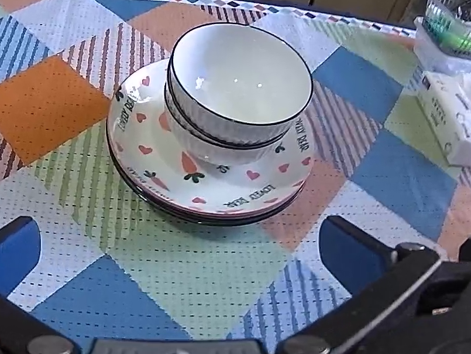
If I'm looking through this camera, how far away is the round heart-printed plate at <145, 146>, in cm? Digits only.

40.7

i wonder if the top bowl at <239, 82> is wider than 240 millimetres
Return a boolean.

false

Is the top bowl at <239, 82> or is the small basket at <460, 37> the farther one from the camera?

small basket

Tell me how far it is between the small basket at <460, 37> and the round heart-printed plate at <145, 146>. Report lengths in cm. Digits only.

51.1

